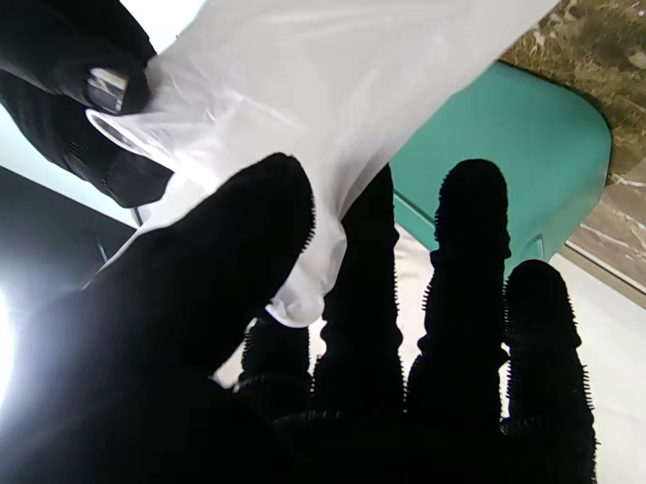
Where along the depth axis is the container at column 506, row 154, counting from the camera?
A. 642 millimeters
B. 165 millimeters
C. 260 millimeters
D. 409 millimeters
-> C
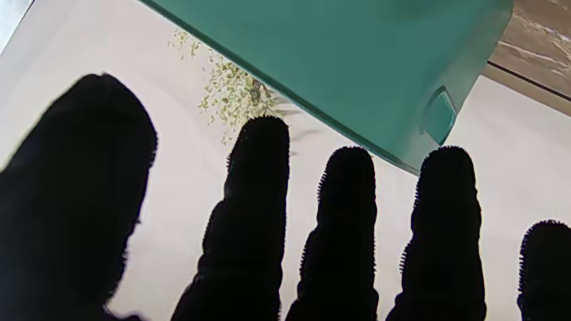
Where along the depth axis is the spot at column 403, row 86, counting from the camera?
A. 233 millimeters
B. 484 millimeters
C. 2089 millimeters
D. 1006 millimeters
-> A
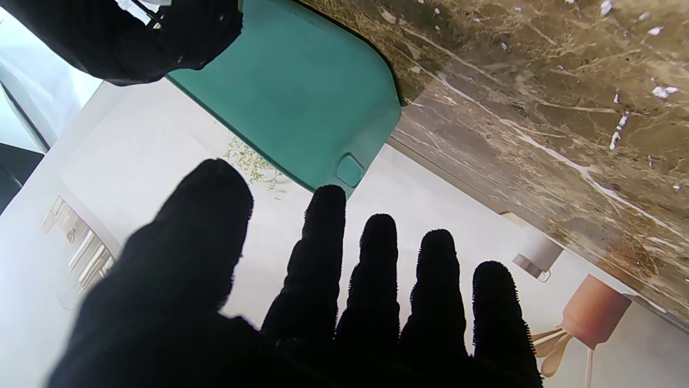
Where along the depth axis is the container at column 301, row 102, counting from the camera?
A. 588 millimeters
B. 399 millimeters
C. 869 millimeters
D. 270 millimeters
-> D
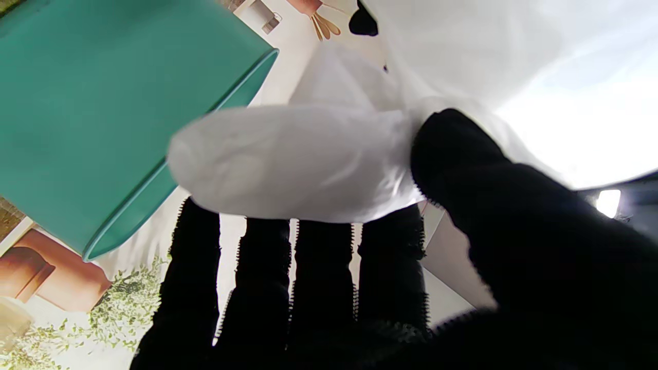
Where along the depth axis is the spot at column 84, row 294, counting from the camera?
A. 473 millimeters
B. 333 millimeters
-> A
